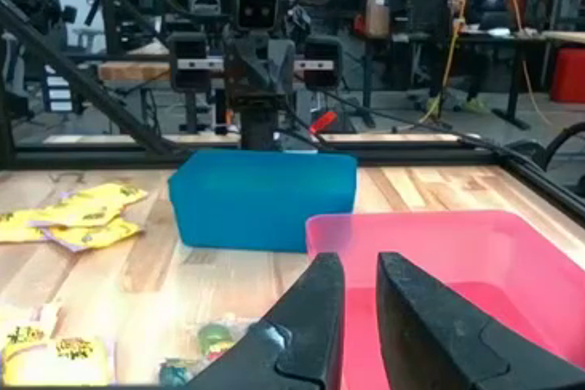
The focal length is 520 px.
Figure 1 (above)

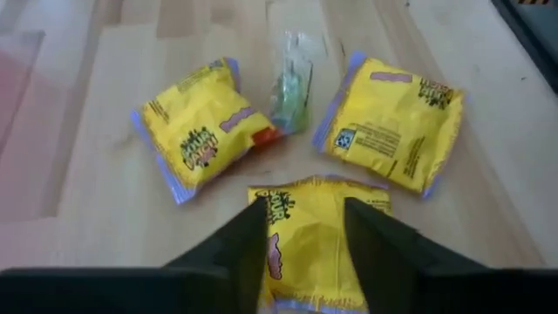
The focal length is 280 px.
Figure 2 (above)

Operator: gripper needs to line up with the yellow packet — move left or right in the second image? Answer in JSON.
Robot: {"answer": "right"}
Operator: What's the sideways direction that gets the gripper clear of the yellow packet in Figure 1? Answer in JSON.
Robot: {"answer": "right"}
